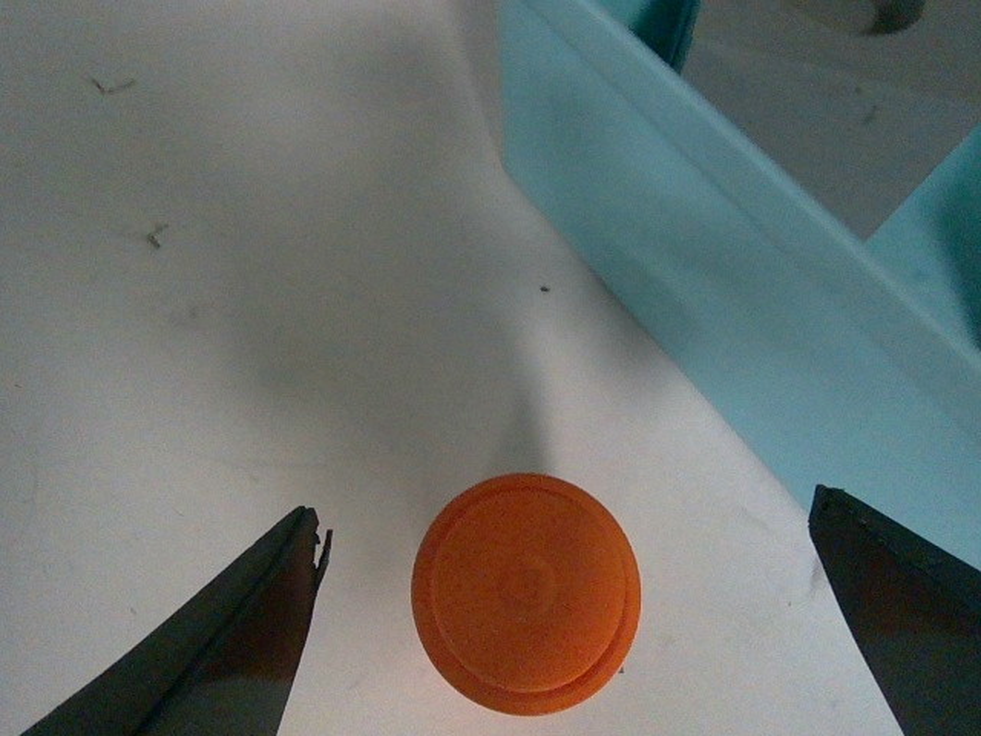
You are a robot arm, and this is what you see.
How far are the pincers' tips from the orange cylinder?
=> The orange cylinder is 1.0in away.
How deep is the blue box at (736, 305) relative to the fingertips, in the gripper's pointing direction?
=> About 3.4in along the axis.
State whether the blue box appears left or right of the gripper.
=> Right, no doubt.
